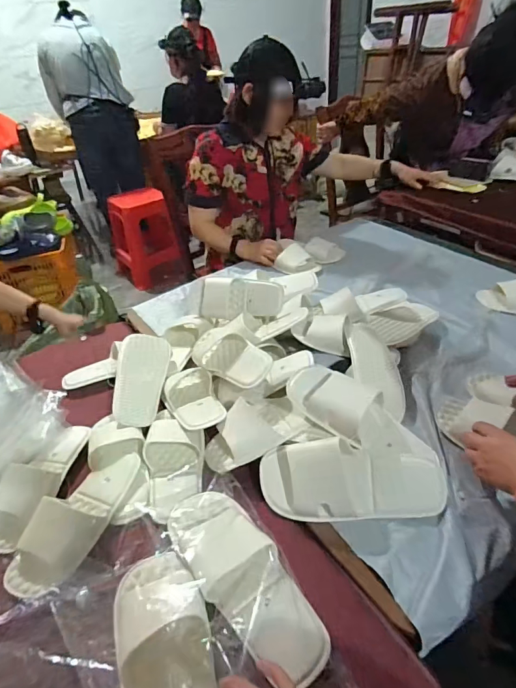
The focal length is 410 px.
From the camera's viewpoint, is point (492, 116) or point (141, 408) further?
point (492, 116)

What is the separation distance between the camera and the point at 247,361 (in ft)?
2.48

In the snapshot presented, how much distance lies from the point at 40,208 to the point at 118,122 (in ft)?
1.92

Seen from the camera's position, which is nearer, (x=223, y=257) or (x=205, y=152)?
(x=205, y=152)

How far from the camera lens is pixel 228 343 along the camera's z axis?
0.82m

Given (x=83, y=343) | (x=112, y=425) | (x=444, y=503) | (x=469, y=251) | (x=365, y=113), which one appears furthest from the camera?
(x=365, y=113)

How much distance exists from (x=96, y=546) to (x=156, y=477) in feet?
0.43

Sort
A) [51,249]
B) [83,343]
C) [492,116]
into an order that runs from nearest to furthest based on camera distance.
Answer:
[83,343]
[492,116]
[51,249]

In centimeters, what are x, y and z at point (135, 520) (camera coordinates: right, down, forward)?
(-17.9, 25.8, 59.8)

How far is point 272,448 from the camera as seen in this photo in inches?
26.15

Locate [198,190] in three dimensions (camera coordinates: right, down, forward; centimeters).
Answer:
(-17.4, -44.8, 119.6)

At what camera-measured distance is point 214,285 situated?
0.90 m

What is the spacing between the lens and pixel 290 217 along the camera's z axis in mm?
1380

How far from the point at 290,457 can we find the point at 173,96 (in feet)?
6.98

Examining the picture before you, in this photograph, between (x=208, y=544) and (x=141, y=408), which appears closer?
(x=208, y=544)

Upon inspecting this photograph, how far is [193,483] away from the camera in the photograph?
651mm

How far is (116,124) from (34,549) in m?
2.09

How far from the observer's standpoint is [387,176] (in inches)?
51.42

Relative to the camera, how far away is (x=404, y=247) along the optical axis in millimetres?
1178

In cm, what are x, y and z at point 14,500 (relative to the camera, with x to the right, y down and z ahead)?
(-36.4, 23.5, 61.4)

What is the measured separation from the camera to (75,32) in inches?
74.12

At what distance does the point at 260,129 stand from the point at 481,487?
1.05m

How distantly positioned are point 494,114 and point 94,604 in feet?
5.09
